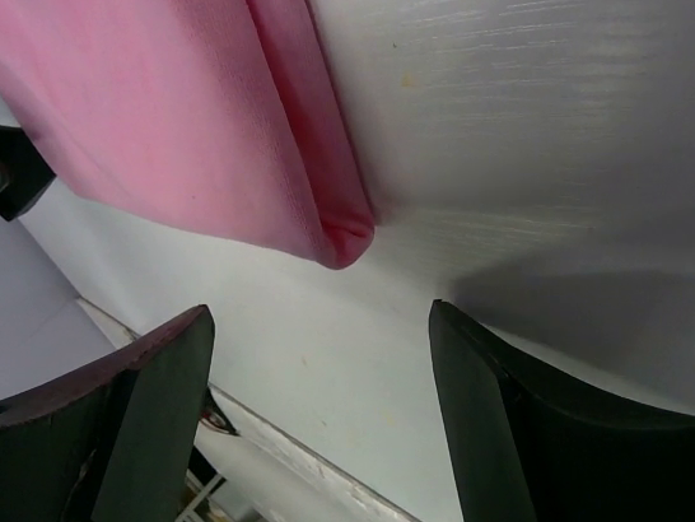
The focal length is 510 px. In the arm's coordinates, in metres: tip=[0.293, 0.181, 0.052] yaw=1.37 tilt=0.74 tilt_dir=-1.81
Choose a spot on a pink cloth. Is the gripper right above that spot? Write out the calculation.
Pink cloth: at (155, 63)
Where the gripper would land: (378, 260)
Error right in the picture ≈ -0.062 m
Error up in the picture ≈ 0.057 m
Picture right, in the arm's axes = (cos(yaw), sin(yaw)) = (cos(1.37), sin(1.37)) = (0.199, 0.980)
Picture up, in the arm's axes = (-sin(yaw), cos(yaw)) = (-0.980, 0.199)
Move = error right × picture right + error up × picture up = -0.062 × (0.199, 0.980) + 0.057 × (-0.980, 0.199) = (-0.068, -0.049) m
New position = tip + move = (0.293, 0.181) + (-0.068, -0.049) = (0.225, 0.132) m
Distance to move = √((-0.068)² + (-0.049)²) = 0.084 m
Lined up (within 0.02 m)? 0.084 ≥ 0.02, so no
